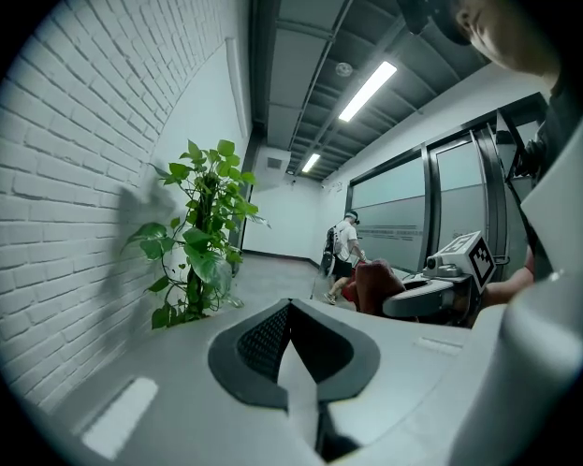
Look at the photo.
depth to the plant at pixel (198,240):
0.5 meters
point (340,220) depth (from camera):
3.6 meters
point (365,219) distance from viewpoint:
2.8 meters
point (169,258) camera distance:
0.9 meters
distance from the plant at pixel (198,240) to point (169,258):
0.7 meters
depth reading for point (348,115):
1.8 meters
